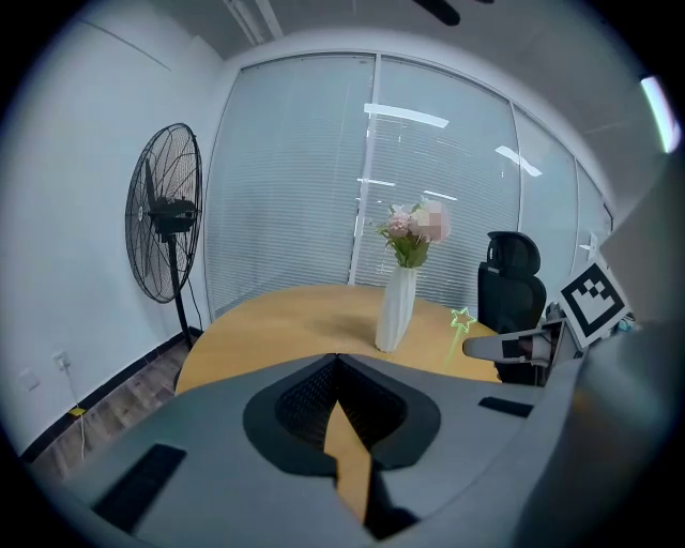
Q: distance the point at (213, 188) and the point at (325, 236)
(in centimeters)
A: 91.1
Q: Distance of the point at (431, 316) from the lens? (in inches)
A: 24.2
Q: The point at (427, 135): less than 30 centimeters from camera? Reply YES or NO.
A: NO
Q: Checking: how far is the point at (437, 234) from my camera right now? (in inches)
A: 10.9
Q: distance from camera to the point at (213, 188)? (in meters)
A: 0.900
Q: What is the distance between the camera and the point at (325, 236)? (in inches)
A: 36.2
